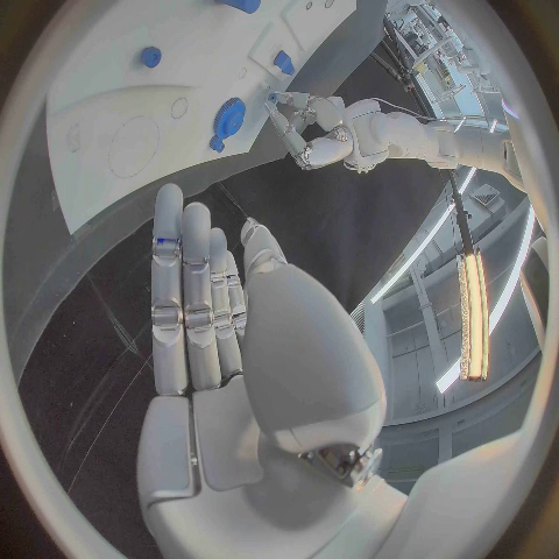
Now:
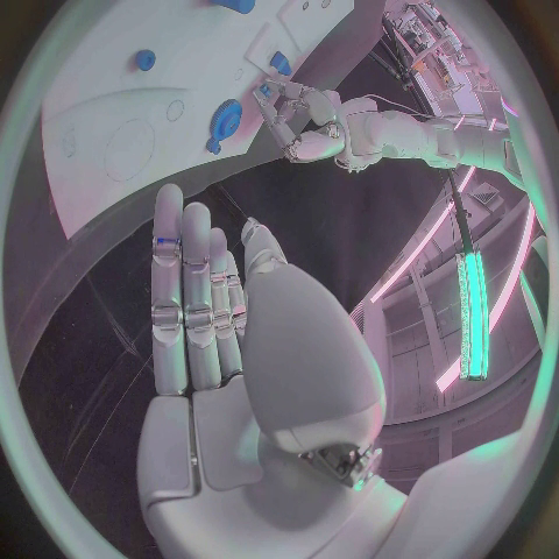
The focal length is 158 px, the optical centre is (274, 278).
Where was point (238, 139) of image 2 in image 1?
[241, 137]
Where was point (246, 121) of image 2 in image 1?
[249, 120]
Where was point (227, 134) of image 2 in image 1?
[230, 132]
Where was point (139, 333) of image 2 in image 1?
[139, 332]
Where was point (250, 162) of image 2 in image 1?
[253, 161]
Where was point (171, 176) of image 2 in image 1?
[174, 173]
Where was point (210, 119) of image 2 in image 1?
[213, 117]
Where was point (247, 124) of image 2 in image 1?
[250, 122]
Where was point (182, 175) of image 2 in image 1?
[185, 173]
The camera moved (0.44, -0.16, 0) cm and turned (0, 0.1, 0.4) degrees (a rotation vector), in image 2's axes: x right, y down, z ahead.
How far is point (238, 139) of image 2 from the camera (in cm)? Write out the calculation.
Match in image 1: (241, 137)
Lens distortion: too large to triangulate
Estimated depth ≈ 28.6 cm
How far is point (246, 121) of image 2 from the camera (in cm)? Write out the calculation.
Match in image 1: (249, 120)
Lens distortion: too large to triangulate
Estimated depth ≈ 25.6 cm
